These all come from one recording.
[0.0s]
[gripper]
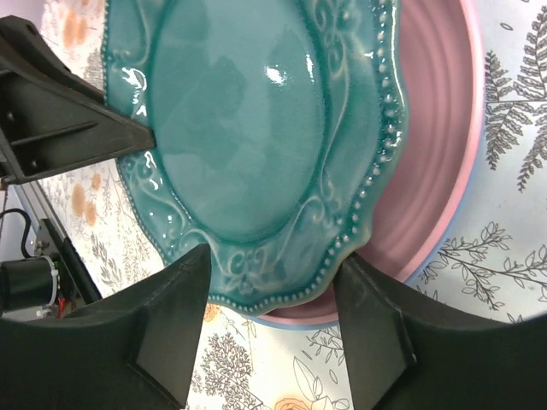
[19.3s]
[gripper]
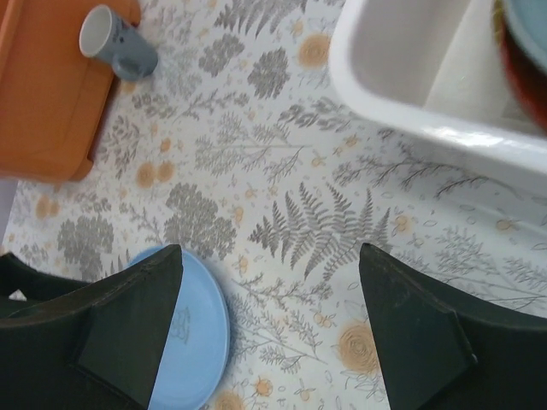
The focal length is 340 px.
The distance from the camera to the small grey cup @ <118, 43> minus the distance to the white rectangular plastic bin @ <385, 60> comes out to 23.7cm.
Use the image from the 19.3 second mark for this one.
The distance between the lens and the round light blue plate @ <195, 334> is 39.9cm.
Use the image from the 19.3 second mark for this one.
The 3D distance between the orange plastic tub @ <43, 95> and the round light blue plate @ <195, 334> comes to 37.7cm.
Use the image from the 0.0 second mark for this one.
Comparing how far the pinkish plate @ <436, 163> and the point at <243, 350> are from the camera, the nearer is the pinkish plate @ <436, 163>.
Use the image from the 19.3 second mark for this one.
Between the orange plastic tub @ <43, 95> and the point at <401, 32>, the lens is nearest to the point at <401, 32>.
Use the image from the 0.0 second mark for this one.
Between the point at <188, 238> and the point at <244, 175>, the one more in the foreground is the point at <244, 175>.
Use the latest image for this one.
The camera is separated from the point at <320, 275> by 33.8cm.
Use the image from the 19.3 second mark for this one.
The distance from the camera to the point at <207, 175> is 42.8cm.
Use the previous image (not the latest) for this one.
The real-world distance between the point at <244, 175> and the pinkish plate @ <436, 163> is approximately 9.1cm.
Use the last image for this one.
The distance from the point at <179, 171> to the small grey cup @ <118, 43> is 18.4cm.
